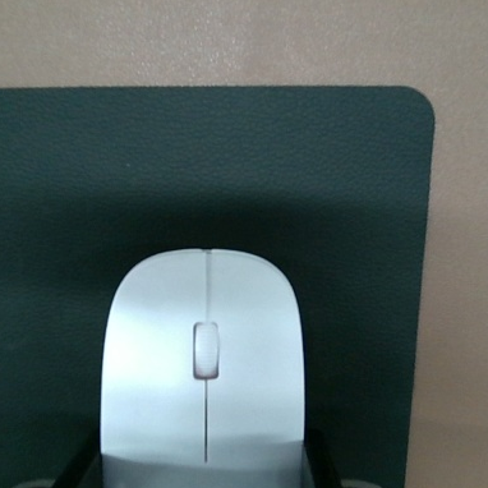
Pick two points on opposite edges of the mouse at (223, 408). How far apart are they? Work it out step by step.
True span ≈ 5.7 cm
Edges: (100, 408), (303, 408)
Apparent span = 303 − 100 = 203 px
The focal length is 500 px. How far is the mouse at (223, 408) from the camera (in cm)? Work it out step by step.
Distance = focal length × true span ÷ apparent span = 500 × 5.7 ÷ 203 = 14.0 cm
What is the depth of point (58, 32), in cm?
14.4
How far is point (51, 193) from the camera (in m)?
0.15
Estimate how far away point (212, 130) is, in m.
0.15
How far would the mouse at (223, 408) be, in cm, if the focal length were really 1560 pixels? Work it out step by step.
Distance = focal length × true span ÷ apparent span = 1560 × 5.7 ÷ 203 = 43.8 cm
